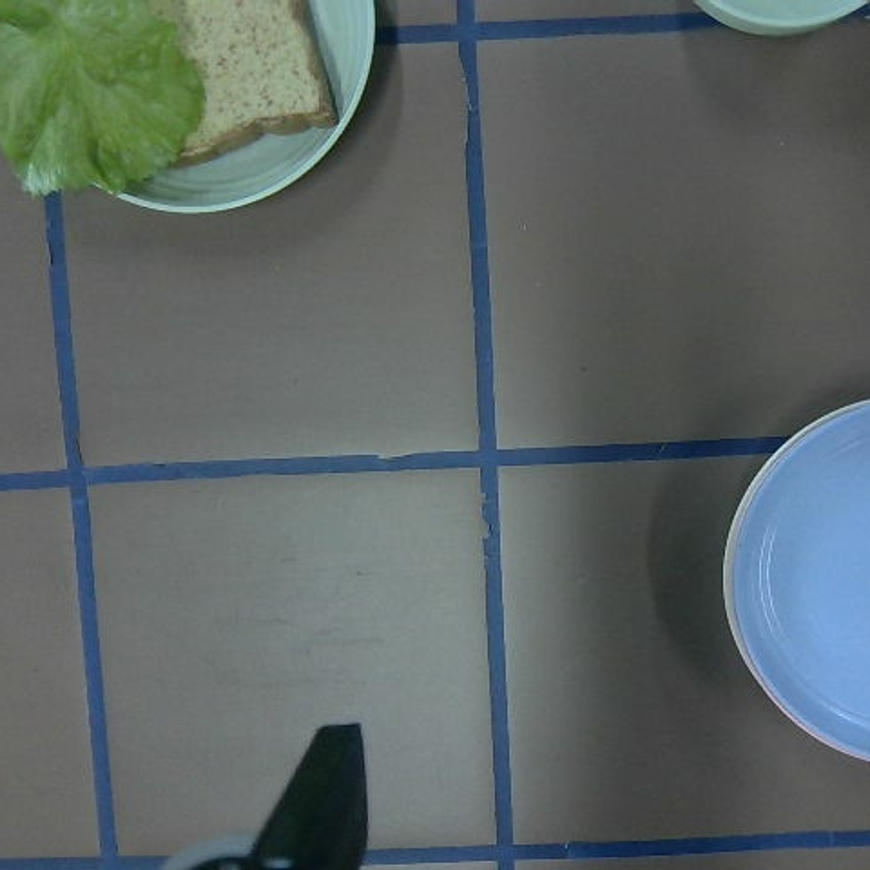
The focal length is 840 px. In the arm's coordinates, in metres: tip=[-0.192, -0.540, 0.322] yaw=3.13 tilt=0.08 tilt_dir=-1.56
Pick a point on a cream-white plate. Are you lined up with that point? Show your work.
Cream-white plate: at (258, 171)
Where the gripper would land: (577, 516)
Offset right in the image ≈ -0.177 m
Offset up in the image ≈ 0.201 m
Image right, in the arm's axes = (cos(yaw), sin(yaw)) = (cos(3.13), sin(3.13)) = (-1.000, 0.012)
Image up, in the arm's axes = (-sin(yaw), cos(yaw)) = (-0.012, -1.000)
Move = offset right × image right + offset up × image up = -0.177 × (-1.000, 0.012) + 0.201 × (-0.012, -1.000) = (0.175, -0.203) m
New position = tip + move = (-0.192, -0.540) + (0.175, -0.203) = (-0.017, -0.743) m
Distance to move = √(0.175² + (-0.203)²) = 0.268 m
Lined up (within 0.02 m)? 0.268 ≥ 0.02, so no
